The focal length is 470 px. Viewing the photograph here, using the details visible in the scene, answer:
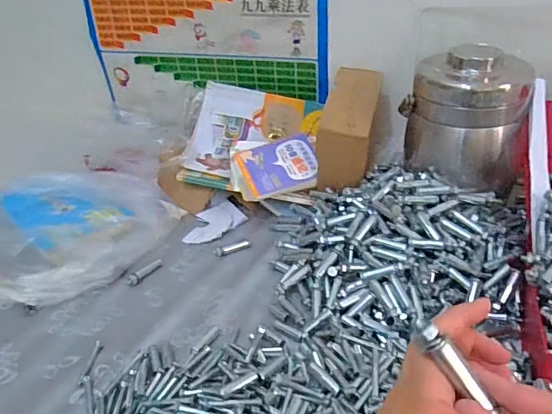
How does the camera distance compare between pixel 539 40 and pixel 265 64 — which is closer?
pixel 539 40

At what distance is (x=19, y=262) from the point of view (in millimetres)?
678

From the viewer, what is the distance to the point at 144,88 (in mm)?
973

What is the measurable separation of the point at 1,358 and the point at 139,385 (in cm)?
19.0

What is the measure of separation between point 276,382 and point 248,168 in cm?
35.5

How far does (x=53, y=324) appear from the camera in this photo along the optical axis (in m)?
0.600

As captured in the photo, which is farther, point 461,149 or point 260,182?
point 260,182

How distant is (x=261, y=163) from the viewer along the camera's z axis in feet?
2.420

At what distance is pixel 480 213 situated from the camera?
60.7 centimetres

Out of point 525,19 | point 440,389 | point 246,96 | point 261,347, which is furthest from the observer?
point 246,96

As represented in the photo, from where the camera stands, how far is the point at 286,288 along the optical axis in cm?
59.5

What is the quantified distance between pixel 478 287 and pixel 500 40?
0.430m

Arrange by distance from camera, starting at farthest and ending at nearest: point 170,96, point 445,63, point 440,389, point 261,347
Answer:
point 170,96 > point 445,63 > point 261,347 > point 440,389

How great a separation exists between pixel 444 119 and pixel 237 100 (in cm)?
37.3

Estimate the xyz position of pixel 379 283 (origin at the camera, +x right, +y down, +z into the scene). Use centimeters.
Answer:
(12.2, 9.0, 54.9)

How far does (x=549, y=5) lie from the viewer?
0.693 meters

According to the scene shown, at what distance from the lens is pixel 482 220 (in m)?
0.606

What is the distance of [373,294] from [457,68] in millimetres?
310

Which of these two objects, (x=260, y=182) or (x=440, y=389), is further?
(x=260, y=182)

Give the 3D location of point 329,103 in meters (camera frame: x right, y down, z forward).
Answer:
(0.077, -0.150, 0.682)

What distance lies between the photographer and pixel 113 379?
51.5 centimetres

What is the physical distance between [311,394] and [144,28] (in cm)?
74.5

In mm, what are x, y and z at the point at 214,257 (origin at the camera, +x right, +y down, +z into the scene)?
(-89, 72, 683)
